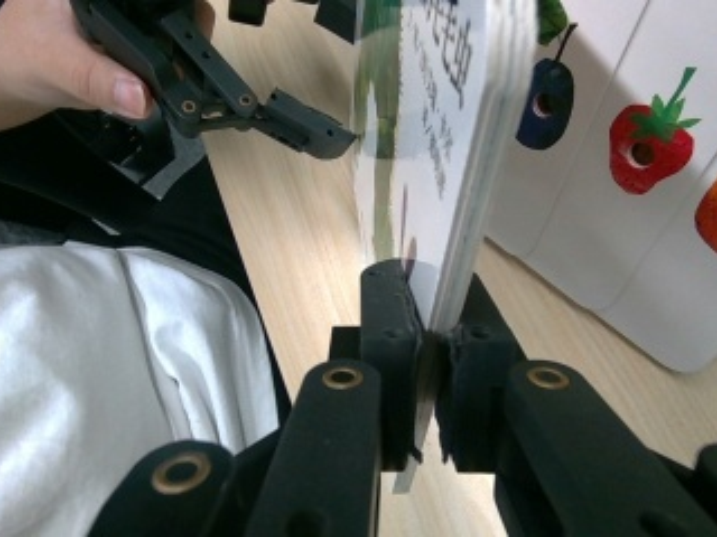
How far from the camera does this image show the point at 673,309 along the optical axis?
0.17m

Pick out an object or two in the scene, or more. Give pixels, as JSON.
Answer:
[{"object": "book", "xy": [435, 144]}]

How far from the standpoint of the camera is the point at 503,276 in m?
0.21

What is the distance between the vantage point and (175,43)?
185 mm

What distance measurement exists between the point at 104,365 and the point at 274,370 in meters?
0.10

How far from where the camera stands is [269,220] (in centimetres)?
28.0

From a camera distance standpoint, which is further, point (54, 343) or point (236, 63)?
point (236, 63)

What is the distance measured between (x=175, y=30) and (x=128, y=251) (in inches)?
8.49

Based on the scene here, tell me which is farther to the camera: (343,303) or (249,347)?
(249,347)

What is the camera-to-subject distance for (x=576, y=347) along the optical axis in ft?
0.62

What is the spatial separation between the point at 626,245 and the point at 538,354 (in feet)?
0.18

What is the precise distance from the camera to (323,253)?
25.7cm

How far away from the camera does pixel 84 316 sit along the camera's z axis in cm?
29.2

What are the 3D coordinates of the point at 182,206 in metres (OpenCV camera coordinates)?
(-0.140, -0.049, 0.391)

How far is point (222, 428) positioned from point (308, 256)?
109 mm

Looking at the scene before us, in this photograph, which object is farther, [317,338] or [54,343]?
[54,343]

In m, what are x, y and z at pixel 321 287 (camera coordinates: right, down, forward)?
(-0.019, 0.010, 0.253)

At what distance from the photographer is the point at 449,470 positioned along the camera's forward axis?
0.20 metres
